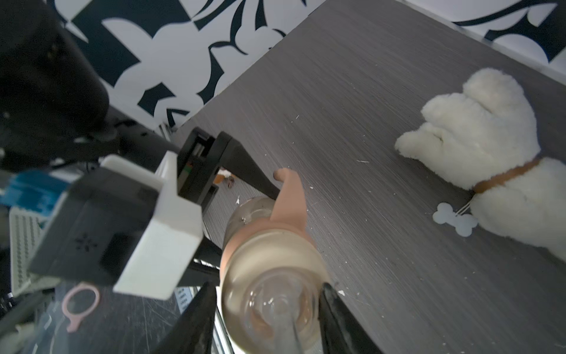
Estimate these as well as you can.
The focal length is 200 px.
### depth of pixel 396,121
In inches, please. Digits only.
16.3

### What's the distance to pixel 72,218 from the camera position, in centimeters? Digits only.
6.1

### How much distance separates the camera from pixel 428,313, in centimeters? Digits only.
30.9

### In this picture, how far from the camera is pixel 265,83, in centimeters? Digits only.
56.6

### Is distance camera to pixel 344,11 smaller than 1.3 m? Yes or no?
Yes.

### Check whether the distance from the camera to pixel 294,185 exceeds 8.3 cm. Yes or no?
Yes.

